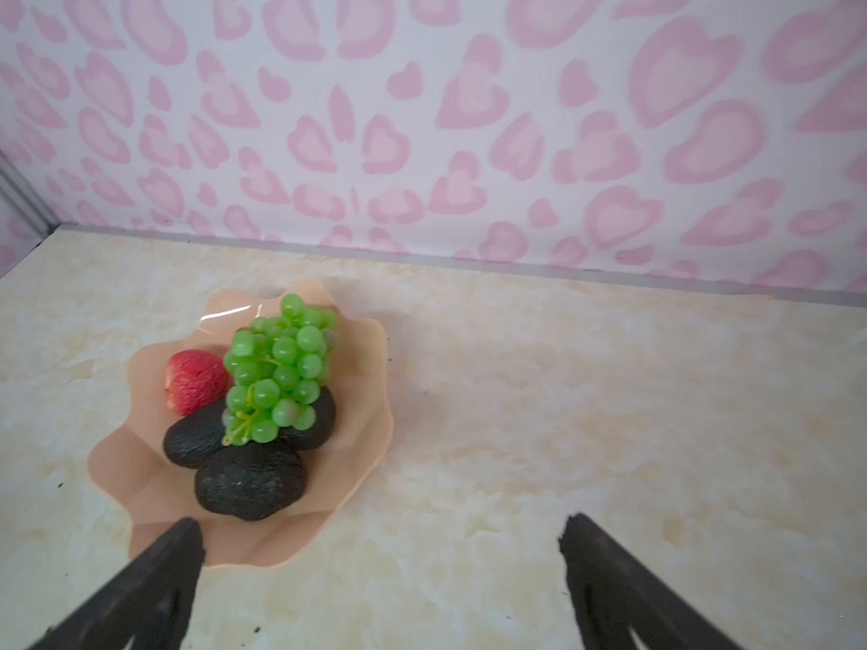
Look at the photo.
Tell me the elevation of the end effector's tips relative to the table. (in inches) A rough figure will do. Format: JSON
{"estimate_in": 9}

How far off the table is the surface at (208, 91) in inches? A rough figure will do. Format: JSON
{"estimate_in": 7}

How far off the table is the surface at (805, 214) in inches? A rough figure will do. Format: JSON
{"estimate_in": 3}

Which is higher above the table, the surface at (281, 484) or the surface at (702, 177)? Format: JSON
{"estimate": "surface at (702, 177)"}

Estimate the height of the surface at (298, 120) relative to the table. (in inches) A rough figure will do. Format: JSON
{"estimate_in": 6}

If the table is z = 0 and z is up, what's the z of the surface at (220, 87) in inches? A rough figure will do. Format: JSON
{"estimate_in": 7}

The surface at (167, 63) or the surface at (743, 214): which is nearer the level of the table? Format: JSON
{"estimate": "surface at (743, 214)"}

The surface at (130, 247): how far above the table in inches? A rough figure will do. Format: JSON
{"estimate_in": 0}

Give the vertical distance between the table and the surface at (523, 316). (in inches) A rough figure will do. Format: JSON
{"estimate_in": 0}

